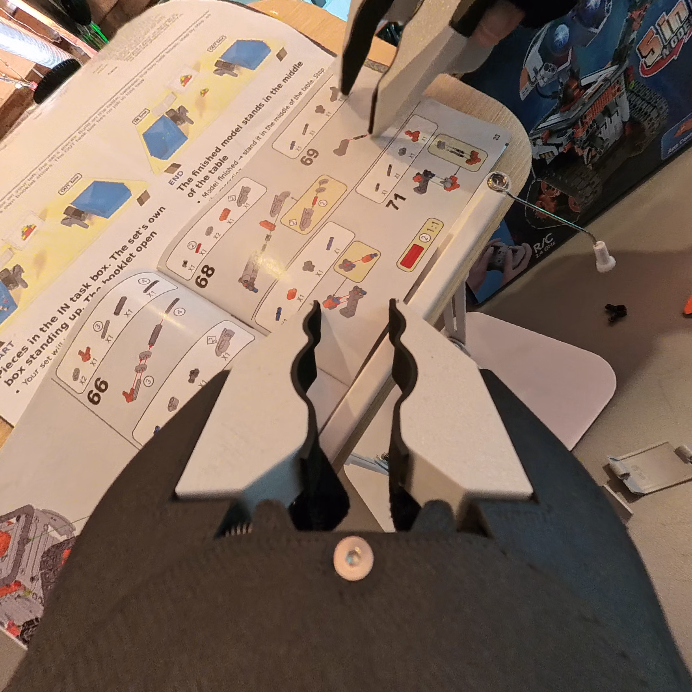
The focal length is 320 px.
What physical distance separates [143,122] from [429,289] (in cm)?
20.4

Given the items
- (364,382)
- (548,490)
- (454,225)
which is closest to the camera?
(548,490)

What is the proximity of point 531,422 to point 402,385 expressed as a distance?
40 millimetres

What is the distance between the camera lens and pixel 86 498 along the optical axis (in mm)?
148

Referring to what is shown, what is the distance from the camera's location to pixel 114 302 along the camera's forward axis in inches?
5.98

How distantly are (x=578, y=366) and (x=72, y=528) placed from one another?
13.28 inches

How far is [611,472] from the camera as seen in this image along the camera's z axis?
0.691 feet

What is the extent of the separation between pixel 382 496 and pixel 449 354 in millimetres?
245

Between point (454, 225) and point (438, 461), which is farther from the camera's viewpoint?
point (454, 225)

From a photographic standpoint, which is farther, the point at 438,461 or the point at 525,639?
the point at 438,461

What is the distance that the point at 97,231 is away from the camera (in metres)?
0.179

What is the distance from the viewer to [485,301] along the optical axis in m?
0.353

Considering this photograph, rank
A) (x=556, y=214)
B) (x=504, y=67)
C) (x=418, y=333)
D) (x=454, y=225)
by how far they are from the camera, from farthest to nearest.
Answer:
(x=556, y=214), (x=504, y=67), (x=454, y=225), (x=418, y=333)

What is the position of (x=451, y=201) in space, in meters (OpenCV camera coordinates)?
(0.060, -0.081, 0.174)

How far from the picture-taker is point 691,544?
17.4cm

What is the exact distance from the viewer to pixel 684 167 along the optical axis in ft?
0.950

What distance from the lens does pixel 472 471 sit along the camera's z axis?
6.5 cm

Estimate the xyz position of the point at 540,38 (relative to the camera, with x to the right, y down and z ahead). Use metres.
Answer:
(0.145, -0.228, 0.223)

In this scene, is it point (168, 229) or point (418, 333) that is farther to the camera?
point (168, 229)

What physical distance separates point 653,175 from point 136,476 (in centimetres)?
47.2

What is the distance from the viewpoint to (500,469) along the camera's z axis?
0.216ft

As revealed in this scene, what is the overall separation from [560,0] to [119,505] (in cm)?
25.8

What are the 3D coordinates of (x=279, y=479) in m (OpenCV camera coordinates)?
(-0.014, 0.028, 0.068)
